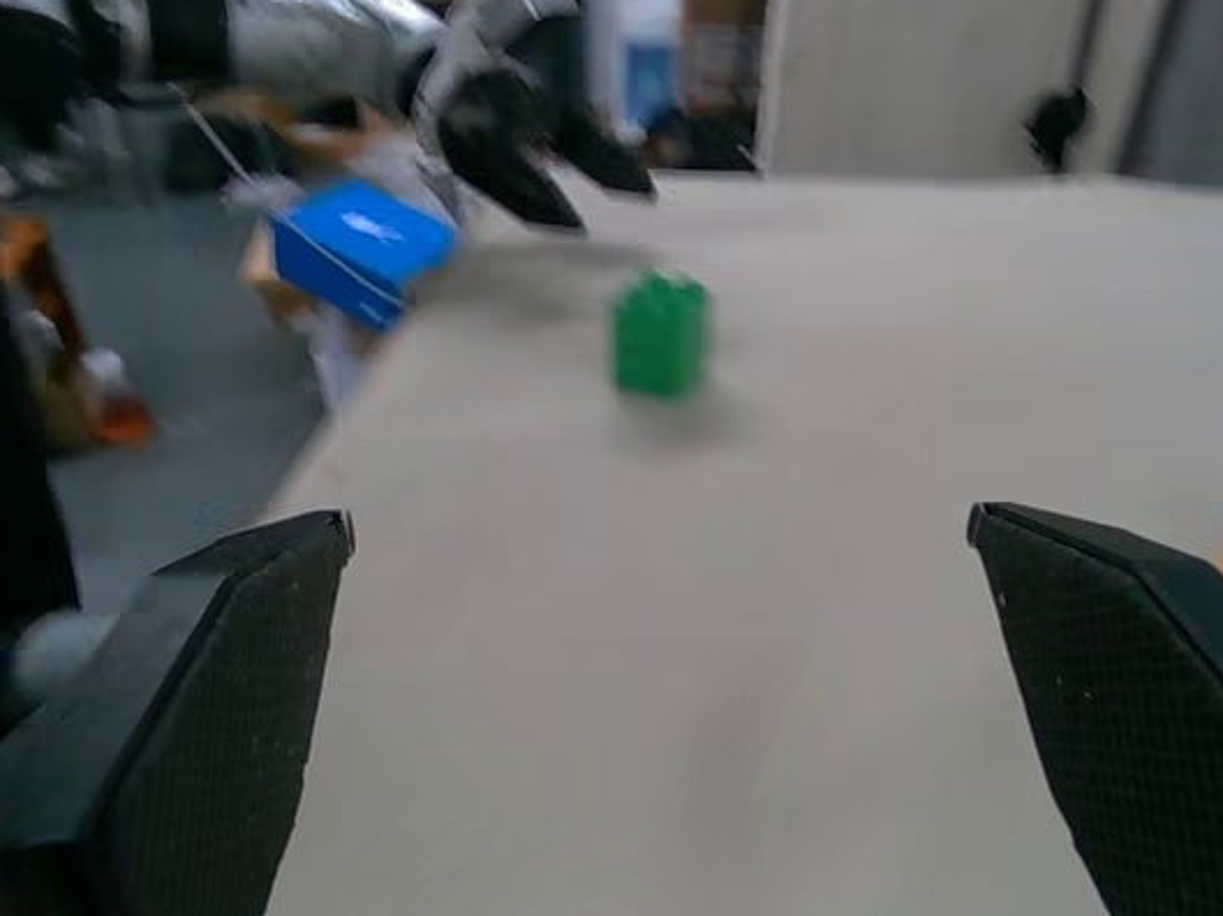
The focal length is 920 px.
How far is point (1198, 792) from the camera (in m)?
0.065
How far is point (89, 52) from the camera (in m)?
0.402
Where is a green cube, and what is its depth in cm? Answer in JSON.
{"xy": [662, 334], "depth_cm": 35.2}
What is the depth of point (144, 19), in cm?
41.9
